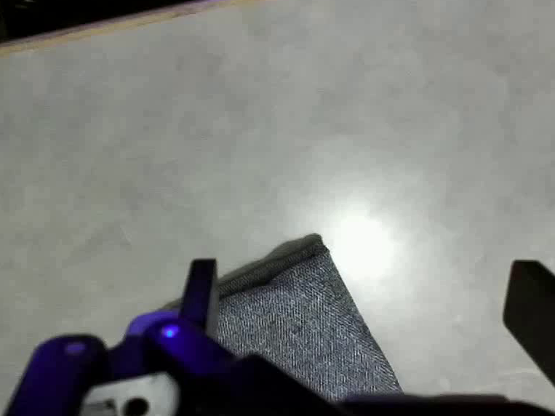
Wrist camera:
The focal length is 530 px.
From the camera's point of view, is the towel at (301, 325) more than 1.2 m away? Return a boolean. false
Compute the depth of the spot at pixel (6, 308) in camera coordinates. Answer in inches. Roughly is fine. 23 in
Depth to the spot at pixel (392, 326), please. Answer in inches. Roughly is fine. 25 in
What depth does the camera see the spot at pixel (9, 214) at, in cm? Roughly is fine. 57 cm
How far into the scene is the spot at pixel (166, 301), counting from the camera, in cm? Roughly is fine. 61 cm
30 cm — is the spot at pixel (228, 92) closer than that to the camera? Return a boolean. false
